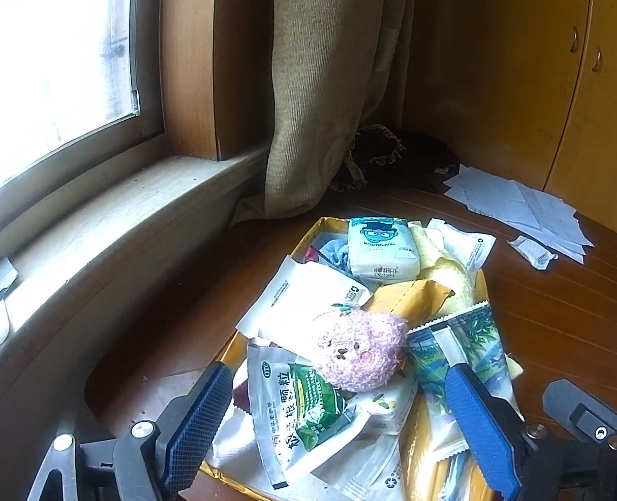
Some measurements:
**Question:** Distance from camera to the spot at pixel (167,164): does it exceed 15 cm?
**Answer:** Yes.

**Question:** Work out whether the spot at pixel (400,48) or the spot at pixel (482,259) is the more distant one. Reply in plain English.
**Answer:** The spot at pixel (400,48) is further away.

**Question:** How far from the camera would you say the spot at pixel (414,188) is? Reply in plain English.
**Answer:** 53.8 cm from the camera.

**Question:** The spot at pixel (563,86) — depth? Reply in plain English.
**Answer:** Looks like 44.7 cm.

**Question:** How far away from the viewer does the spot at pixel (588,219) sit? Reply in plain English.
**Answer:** 54.1 cm from the camera.

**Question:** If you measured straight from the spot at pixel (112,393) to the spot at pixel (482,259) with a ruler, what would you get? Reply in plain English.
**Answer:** Straight line: 37.7 cm.

